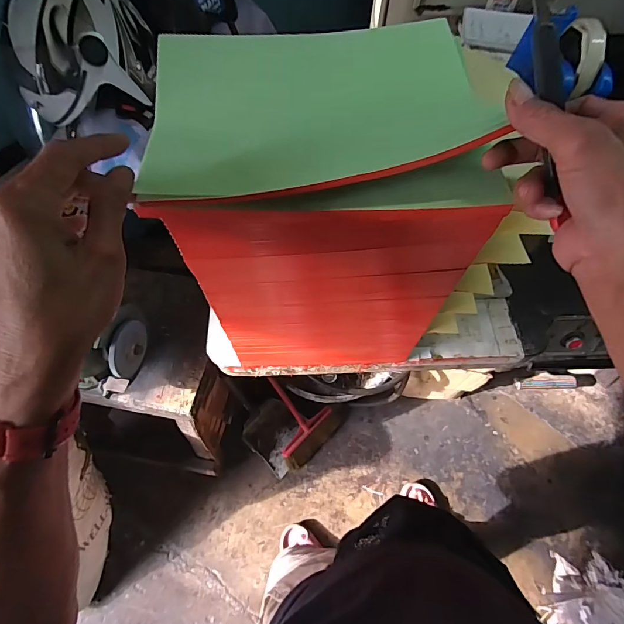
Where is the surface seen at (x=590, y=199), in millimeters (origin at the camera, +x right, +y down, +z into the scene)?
(154, -62, 215)

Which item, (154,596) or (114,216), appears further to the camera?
(154,596)

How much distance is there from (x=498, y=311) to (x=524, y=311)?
4.5 centimetres

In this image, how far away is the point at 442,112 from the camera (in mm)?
390

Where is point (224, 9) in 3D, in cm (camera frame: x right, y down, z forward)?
(-19.2, -66.2, 83.6)

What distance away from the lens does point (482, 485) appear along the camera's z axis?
4.656ft

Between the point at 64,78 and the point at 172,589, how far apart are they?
4.760ft

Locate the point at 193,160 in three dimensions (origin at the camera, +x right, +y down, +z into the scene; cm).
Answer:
(-9.6, -12.2, 31.0)

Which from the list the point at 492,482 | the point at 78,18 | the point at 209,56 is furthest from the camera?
the point at 492,482

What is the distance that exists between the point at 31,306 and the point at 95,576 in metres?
1.420

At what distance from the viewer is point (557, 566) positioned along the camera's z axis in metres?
1.310

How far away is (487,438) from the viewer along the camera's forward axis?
4.900 feet

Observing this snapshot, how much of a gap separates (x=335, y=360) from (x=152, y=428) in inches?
42.64

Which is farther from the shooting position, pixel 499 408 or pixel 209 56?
pixel 499 408

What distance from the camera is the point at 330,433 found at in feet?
4.716

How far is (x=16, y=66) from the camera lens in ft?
2.024

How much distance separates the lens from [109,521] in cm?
123.3

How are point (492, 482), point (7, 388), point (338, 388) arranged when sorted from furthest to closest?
point (492, 482) > point (338, 388) > point (7, 388)

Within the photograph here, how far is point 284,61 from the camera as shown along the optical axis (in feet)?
1.287

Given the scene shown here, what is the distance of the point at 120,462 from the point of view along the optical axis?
1416mm

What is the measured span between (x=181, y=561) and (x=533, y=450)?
4.362 feet

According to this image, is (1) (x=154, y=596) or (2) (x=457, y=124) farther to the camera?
(1) (x=154, y=596)

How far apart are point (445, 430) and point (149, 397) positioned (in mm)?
1112
